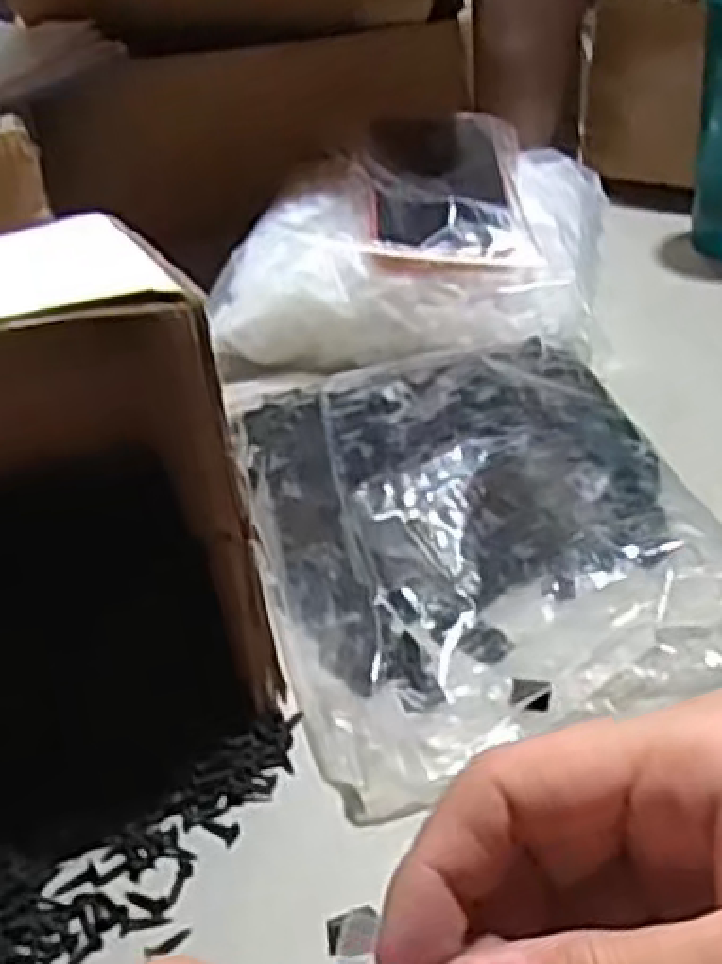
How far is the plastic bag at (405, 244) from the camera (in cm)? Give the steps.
Edges: (210, 291), (599, 264)
True size ≈ 22.8 cm
Size in the image = √((599 - 210)² + (291 - 264)²) = 390 px
Focal length ≈ 1120 px
Depth = focal length × true size / size in the image = 1120 × 22.8 / 390 = 65.5 cm
